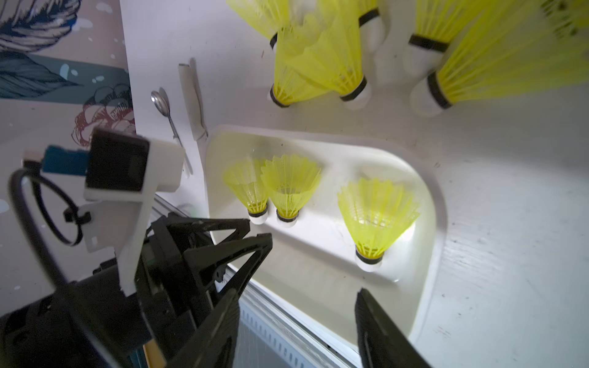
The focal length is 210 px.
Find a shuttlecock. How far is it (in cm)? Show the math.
Position in the image: (377, 205)
Endpoints: (348, 230), (417, 209)
Span in pixels = sqrt((417 - 348)^2 + (230 - 209)^2) = 72 px
Actual span ≈ 5.9 cm
Distance from the camera = focal length * actual span / span in pixels = 210 * 5.9 / 72 = 17.2 cm
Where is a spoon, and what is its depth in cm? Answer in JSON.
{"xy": [162, 105], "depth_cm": 39.5}
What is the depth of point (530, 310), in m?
0.151
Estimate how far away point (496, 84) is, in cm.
12.3
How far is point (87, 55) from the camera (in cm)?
45.8
